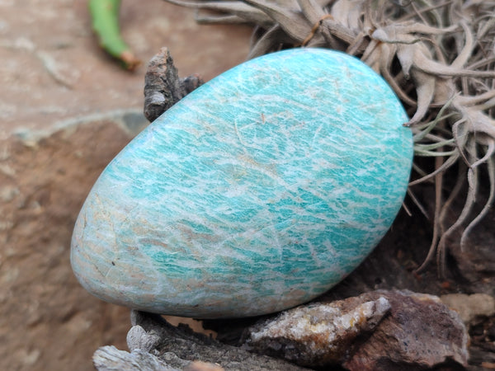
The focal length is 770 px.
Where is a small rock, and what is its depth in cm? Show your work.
Position in the image: (317, 331)
Opposite edges: (247, 346), (389, 308)
Apparent size = √((389 − 247)² + (346 − 308)²) = 147 px
True size ≈ 4.3 cm
Depth = focal length × true size ÷ apparent size = 770 × 4.3 ÷ 147 = 22.5 cm
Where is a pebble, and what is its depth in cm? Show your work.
Position in the image: (249, 190)
Opposite edges: (81, 281), (403, 108)
Apparent size = √((403 − 81)² + (281 − 108)²) = 366 px
True size ≈ 10.6 cm
Depth = focal length × true size ÷ apparent size = 770 × 10.6 ÷ 366 = 22.3 cm
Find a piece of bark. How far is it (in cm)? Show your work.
Position in the image: (165, 85)
Opposite edges: (152, 121), (169, 52)
Apparent size = √((169 − 152)² + (121 − 52)²) = 71 px
True size ≈ 2.3 cm
Depth = focal length × true size ÷ apparent size = 770 × 2.3 ÷ 71 = 24.9 cm
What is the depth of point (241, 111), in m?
0.223
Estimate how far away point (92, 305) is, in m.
0.279
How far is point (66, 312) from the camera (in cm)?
27.4
